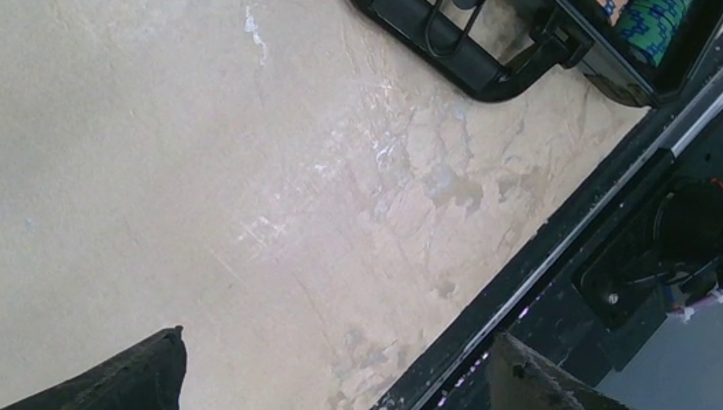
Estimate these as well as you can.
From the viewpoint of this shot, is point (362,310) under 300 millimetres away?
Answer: no
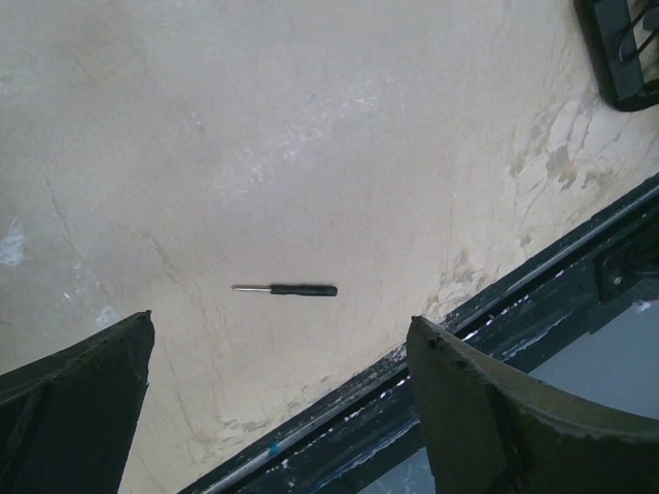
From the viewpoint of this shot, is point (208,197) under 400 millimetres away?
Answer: yes
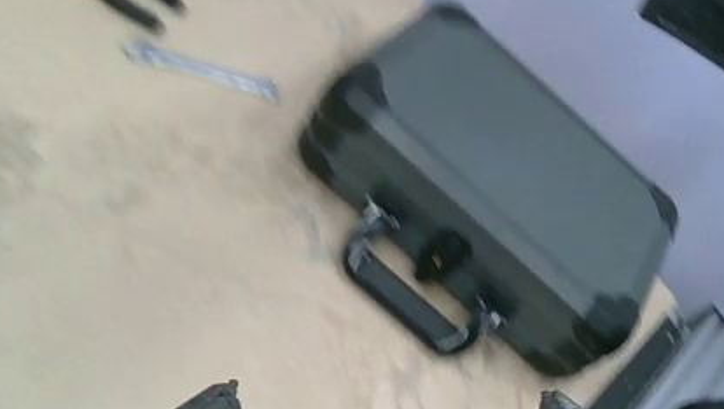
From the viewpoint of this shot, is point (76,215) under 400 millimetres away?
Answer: no
